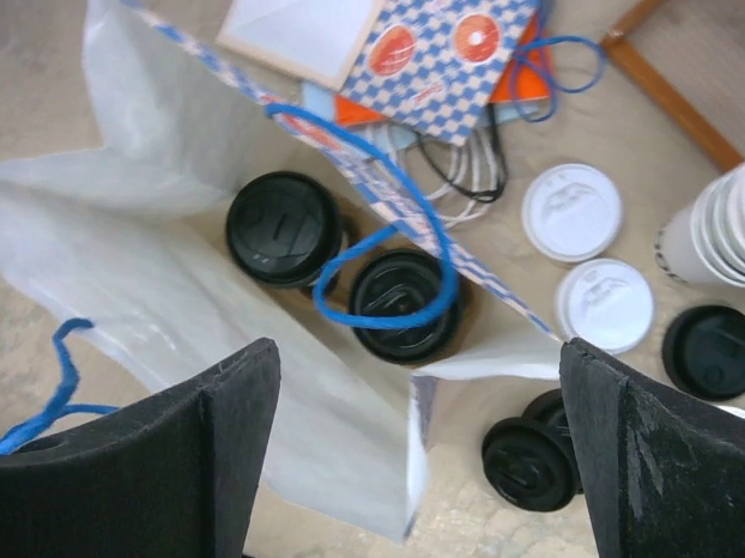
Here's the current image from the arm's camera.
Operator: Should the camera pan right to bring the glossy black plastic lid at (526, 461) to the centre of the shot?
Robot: Yes
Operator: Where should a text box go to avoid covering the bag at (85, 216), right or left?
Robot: Right
